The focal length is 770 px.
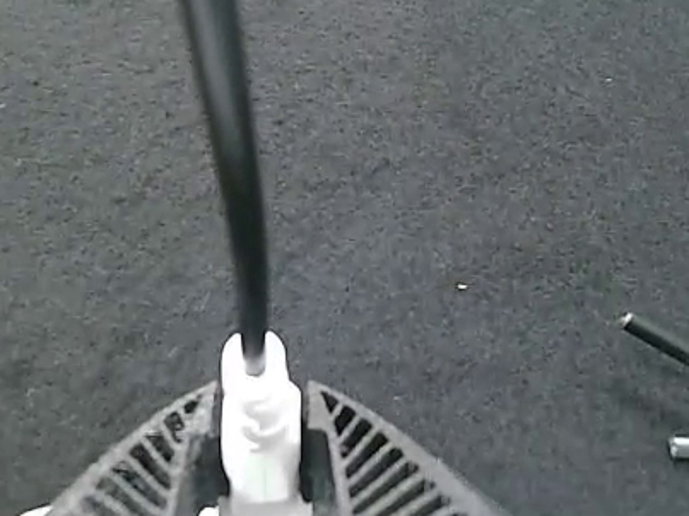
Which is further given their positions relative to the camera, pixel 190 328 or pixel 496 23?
pixel 496 23

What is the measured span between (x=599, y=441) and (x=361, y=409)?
0.239ft

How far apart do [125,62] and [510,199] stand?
0.374ft

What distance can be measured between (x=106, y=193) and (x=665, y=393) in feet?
0.464

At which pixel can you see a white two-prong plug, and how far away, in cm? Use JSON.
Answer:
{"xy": [255, 457], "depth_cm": 11.8}

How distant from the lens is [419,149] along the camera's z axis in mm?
213

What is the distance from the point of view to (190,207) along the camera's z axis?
0.640ft

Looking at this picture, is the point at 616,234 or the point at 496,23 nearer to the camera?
the point at 616,234

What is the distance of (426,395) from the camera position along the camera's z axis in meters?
0.171

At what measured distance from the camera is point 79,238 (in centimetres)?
18.7

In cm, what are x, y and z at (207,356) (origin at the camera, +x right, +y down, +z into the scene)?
(-3.0, 2.2, 17.1)

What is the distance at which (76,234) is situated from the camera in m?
0.188

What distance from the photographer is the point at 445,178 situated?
207 millimetres

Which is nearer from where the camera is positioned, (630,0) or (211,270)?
(211,270)

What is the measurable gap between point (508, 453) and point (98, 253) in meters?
0.105

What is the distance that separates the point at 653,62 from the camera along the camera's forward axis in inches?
9.48

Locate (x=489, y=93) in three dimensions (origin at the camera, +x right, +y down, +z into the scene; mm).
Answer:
(41, -47, 228)

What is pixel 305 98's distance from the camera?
0.723 ft
